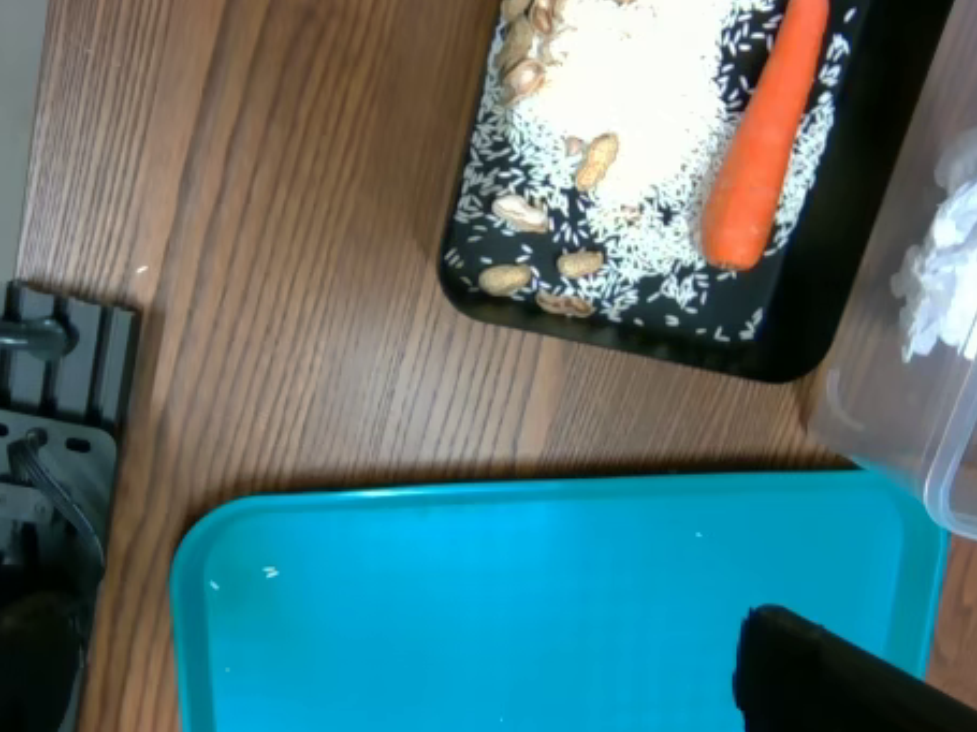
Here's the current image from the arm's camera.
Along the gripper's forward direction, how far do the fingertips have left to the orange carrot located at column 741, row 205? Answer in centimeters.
24.4 cm along the approach axis.
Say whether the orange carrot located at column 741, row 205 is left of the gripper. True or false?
false
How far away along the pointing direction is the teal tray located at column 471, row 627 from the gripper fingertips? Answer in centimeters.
I'd say 21.1 cm.
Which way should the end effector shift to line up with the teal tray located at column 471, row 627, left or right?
Right, no doubt.
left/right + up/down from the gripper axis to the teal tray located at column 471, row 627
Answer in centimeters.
You'd move 3.4 cm to the right and 21.1 cm down.
